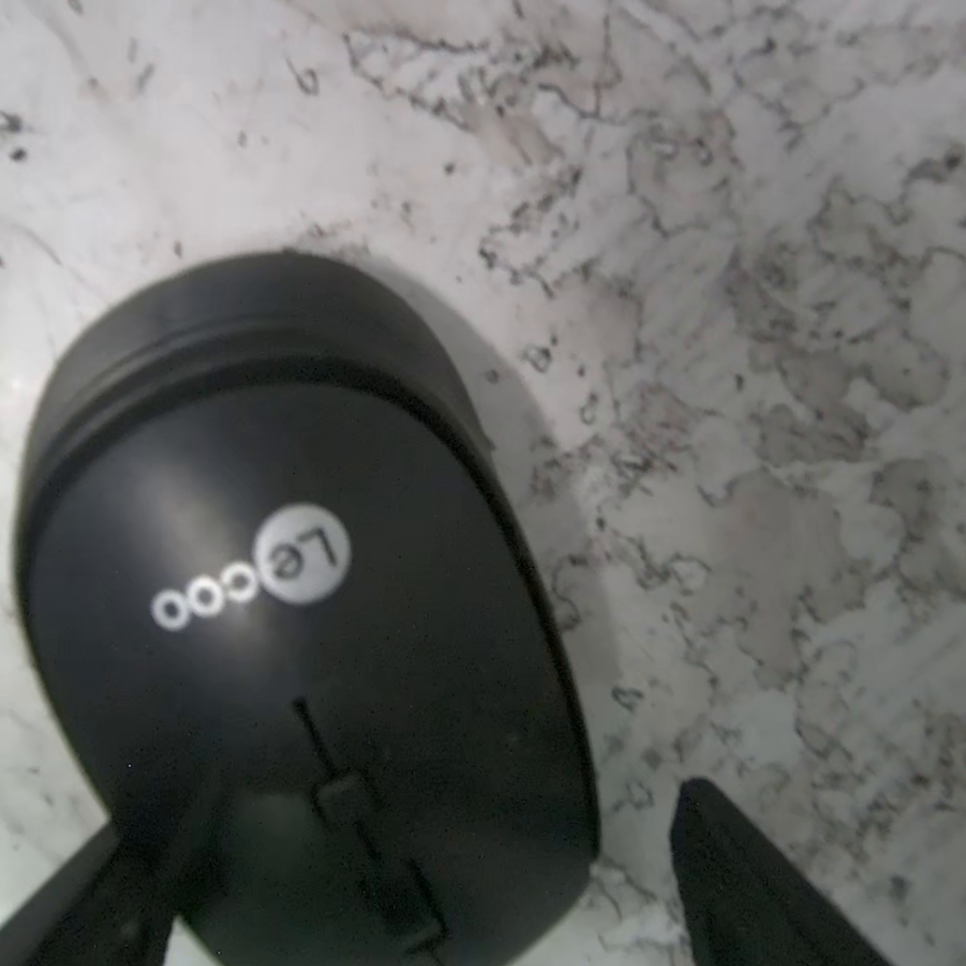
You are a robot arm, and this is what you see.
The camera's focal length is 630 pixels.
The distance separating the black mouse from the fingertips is 4.8cm.
